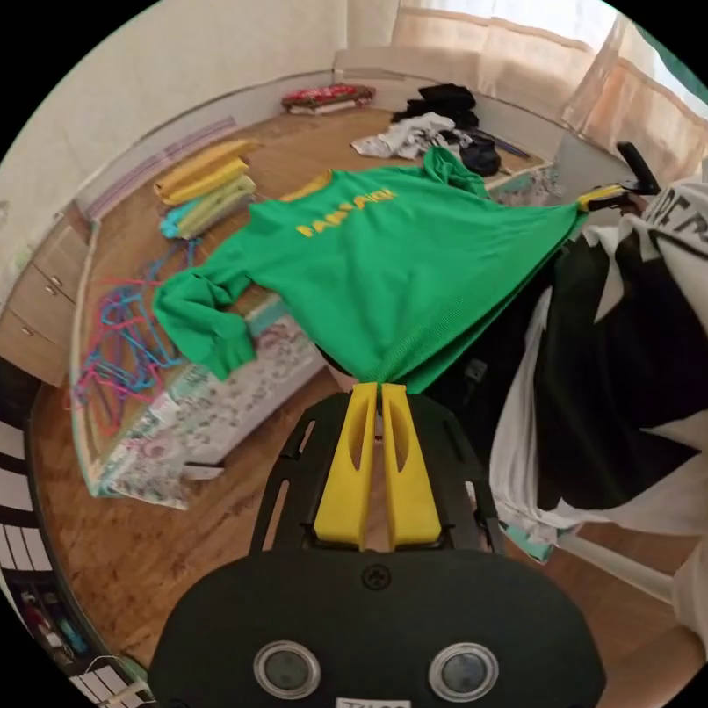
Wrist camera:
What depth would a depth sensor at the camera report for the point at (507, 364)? about 24.8 cm
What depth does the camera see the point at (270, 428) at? about 92.2 cm
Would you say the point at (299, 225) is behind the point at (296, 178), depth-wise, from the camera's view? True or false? false
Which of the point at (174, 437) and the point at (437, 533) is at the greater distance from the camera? the point at (174, 437)
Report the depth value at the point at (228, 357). about 44.2 cm
